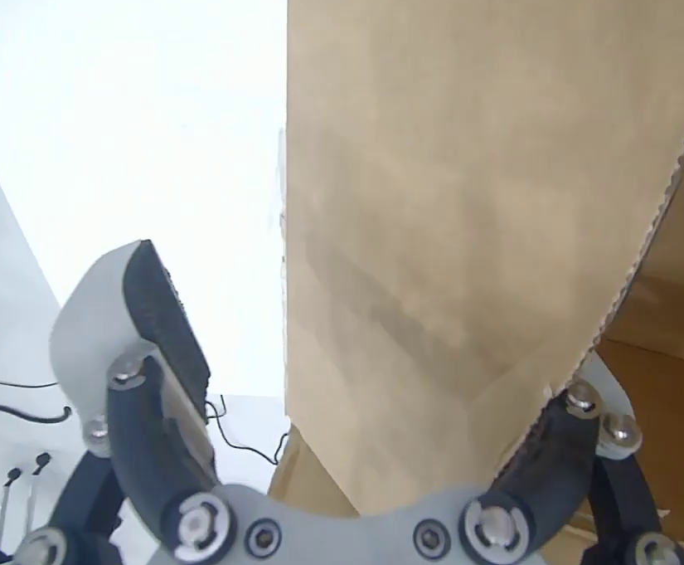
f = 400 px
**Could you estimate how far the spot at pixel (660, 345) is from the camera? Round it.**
It's roughly 32 centimeters from the lens.

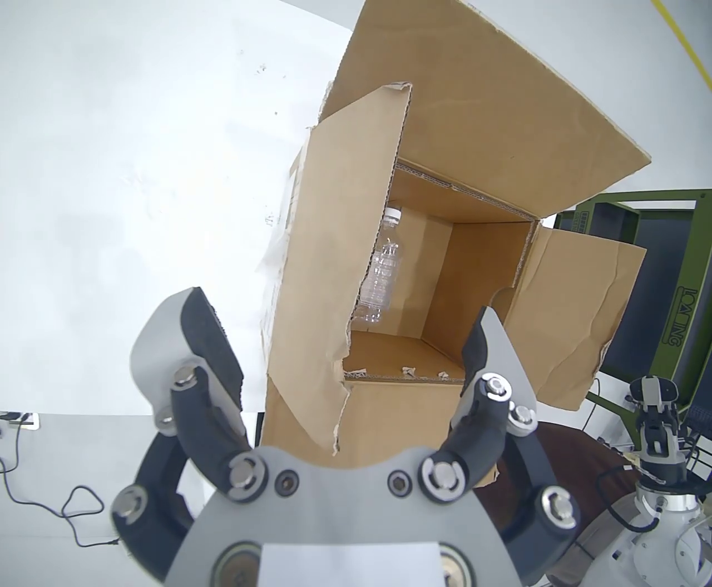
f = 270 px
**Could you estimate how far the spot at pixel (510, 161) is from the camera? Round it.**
It's roughly 25 centimeters from the lens.

